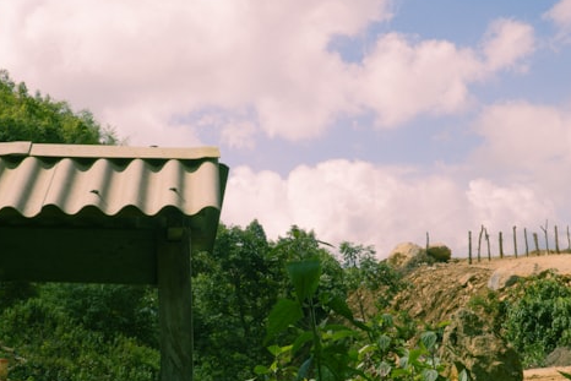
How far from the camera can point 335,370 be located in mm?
2008

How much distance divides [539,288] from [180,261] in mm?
18367

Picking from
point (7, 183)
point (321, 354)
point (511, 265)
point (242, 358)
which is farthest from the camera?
point (511, 265)

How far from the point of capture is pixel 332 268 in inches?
753

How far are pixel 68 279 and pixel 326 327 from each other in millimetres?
1655

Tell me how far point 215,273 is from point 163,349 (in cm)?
1706

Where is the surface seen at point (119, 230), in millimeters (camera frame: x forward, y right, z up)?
(3595, -813, -198)

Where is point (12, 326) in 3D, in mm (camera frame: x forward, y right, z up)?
(20477, -7670, -3827)

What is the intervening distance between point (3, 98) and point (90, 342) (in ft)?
140

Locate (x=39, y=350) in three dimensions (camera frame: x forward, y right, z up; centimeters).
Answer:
(1865, -628, -410)

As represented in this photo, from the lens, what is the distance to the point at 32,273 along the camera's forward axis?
3590mm

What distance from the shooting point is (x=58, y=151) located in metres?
3.74

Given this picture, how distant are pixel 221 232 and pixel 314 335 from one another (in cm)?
1865

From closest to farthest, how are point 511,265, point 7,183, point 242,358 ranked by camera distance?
point 7,183, point 242,358, point 511,265

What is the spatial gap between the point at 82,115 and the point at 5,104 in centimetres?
1093

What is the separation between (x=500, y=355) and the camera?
438 centimetres

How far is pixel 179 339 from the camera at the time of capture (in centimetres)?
338

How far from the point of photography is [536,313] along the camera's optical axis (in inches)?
763

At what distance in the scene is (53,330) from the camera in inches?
822

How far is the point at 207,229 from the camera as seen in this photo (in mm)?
3803

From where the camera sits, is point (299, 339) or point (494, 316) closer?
point (299, 339)

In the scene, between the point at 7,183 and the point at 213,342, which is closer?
the point at 7,183
